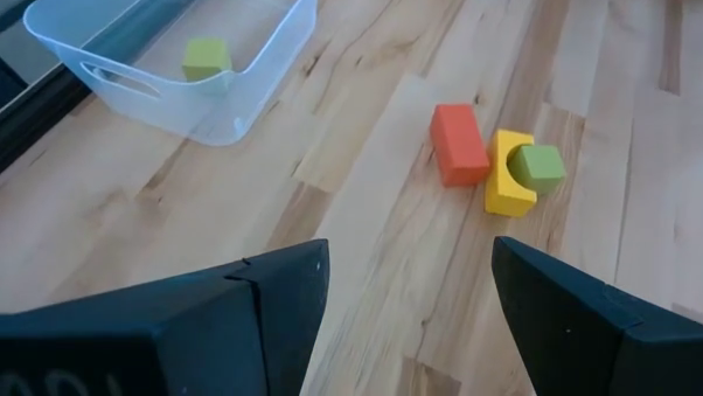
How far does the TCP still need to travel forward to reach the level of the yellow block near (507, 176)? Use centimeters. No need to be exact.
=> 17 cm in the pointing direction.
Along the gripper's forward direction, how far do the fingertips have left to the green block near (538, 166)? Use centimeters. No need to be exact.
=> About 18 cm.
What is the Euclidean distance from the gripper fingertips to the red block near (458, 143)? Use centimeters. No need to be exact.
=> That's about 20 cm.
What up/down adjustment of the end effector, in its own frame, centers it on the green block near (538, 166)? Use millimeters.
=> The TCP, moving up or down in the gripper frame to center on the green block near (538, 166), needs to go 26 mm down.
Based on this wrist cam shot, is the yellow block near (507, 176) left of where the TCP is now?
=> No
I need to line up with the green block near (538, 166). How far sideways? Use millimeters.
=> Something like 113 mm to the right.
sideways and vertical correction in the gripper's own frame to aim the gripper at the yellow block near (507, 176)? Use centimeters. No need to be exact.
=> It's 9 cm to the right and 3 cm down in the gripper's frame.
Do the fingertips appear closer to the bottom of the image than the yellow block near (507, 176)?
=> Yes.
